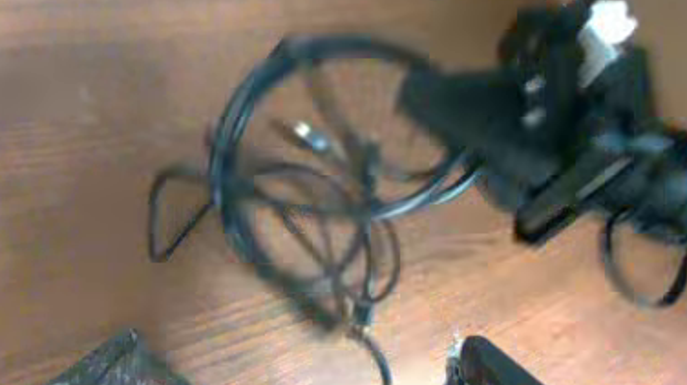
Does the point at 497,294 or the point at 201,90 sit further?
the point at 497,294

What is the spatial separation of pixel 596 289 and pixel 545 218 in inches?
15.30

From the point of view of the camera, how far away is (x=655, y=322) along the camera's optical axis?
2.205 ft

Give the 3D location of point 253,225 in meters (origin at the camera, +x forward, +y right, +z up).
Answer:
(0.476, -0.073, -0.026)

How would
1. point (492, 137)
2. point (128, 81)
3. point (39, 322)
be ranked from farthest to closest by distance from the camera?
point (128, 81) → point (39, 322) → point (492, 137)

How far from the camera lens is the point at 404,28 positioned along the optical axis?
68.1 centimetres

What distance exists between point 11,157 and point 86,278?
0.333 ft

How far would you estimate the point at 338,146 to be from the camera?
555 millimetres

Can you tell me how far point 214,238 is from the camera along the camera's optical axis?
455 millimetres

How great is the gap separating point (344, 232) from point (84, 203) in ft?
0.697

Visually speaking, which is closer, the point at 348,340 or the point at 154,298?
the point at 154,298

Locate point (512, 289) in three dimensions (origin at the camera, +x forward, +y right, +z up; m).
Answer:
(0.586, 0.162, -0.092)

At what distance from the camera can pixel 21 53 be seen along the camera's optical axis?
437 millimetres

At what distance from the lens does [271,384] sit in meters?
0.429

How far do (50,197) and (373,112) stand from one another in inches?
12.41

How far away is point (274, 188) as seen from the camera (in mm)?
500

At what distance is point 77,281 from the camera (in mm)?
392

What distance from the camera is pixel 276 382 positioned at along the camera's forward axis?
0.432 meters

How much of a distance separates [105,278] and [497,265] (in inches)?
14.36

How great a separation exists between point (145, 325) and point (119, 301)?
24 millimetres

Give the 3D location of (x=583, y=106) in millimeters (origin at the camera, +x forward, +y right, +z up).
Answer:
(272, 108, 39)

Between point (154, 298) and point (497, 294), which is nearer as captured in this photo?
point (154, 298)

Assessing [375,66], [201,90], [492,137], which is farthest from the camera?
[375,66]
